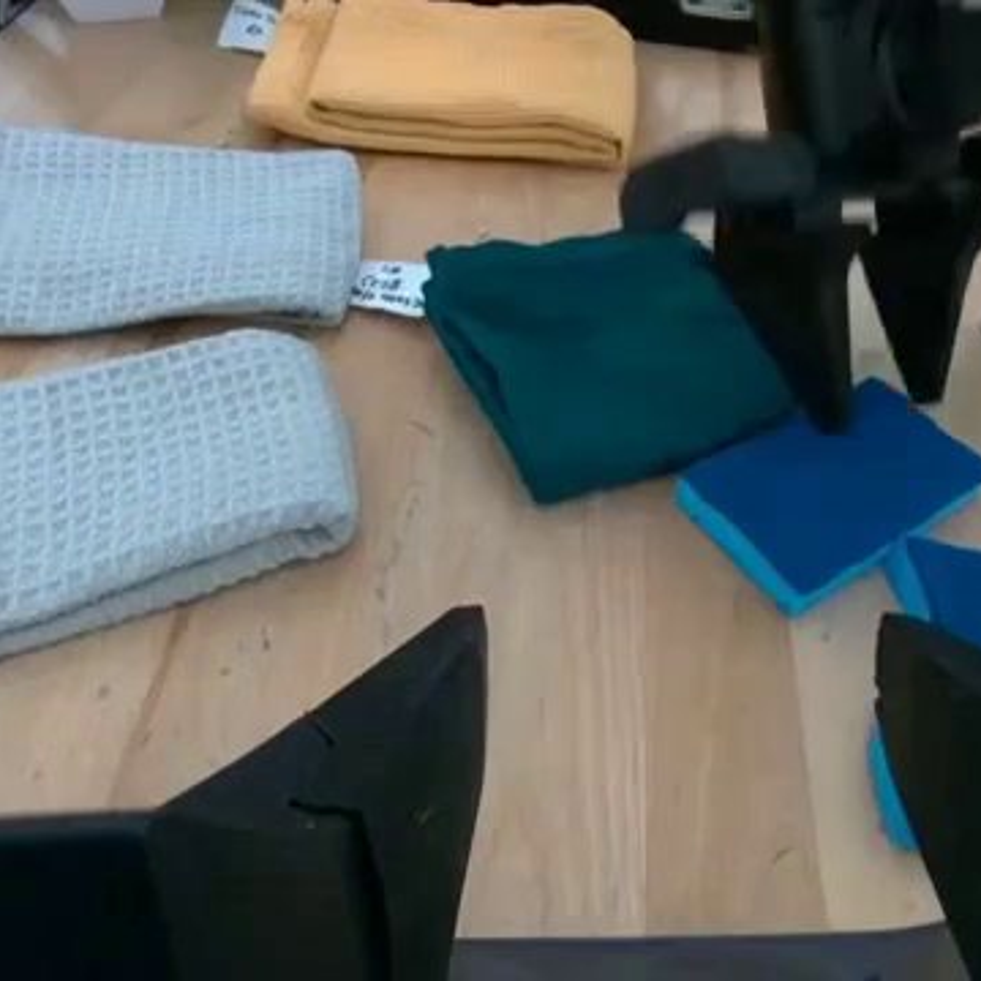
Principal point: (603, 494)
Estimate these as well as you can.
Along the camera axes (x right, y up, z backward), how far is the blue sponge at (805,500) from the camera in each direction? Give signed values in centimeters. (7.0, -0.1, -30.8)
